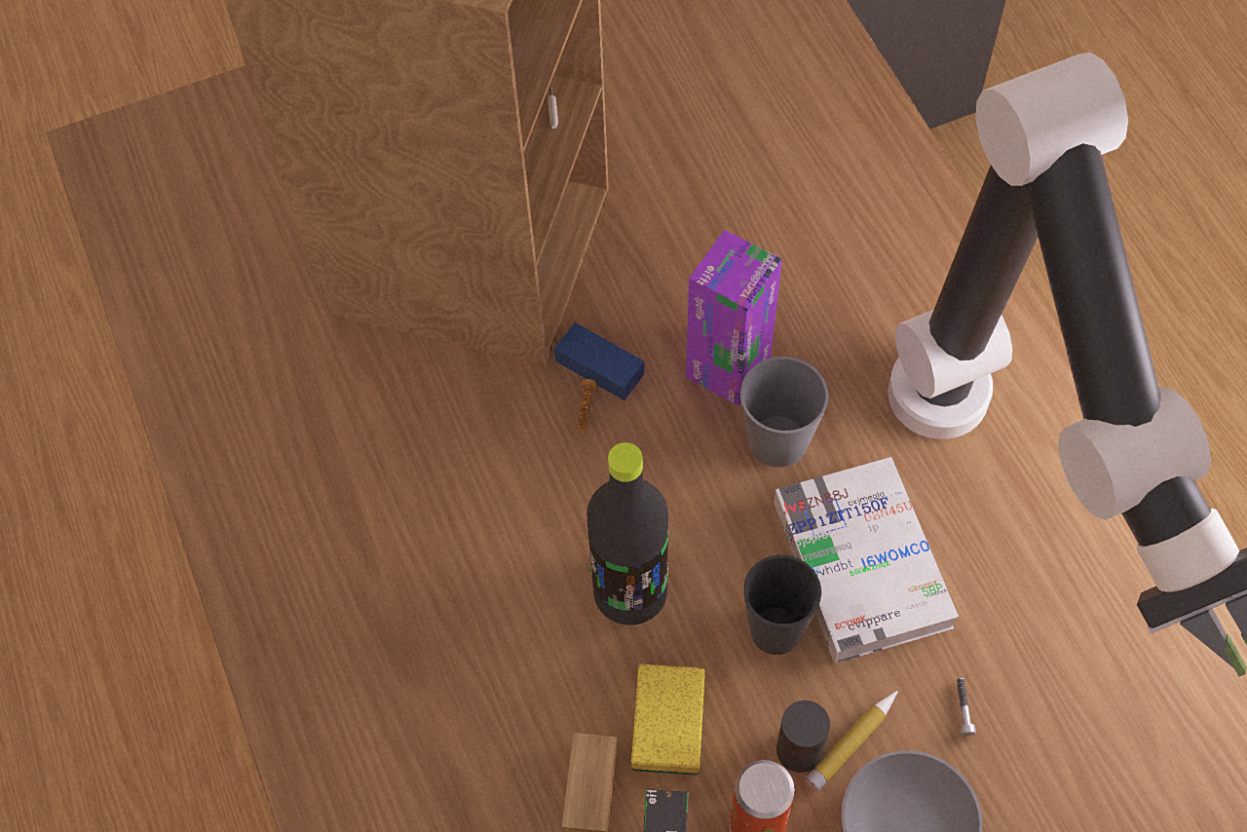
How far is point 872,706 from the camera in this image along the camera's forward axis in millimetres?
1663

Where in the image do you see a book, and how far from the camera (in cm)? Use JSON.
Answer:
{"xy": [865, 559], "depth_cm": 171.7}

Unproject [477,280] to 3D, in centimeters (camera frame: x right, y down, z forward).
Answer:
(-15.0, -14.0, 175.0)

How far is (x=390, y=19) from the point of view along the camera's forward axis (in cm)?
141.8

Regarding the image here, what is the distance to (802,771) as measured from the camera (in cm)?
164.3

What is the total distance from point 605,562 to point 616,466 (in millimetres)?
159

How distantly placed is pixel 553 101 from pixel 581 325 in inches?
9.64

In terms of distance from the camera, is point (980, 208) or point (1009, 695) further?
point (1009, 695)

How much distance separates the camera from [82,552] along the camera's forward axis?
252.1 centimetres

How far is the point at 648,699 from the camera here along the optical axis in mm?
1658

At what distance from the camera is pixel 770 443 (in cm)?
174.4

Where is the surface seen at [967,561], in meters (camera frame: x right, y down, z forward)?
(0.355, 0.150, 1.750)

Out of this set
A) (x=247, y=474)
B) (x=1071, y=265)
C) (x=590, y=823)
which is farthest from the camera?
(x=247, y=474)

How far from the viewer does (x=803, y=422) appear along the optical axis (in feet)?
5.95

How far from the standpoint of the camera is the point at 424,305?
182.9cm

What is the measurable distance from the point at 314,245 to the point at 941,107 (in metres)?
1.38

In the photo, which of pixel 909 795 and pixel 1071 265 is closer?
pixel 1071 265

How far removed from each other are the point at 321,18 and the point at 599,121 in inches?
18.92

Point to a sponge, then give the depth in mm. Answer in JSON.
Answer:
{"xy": [668, 719], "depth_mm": 1648}
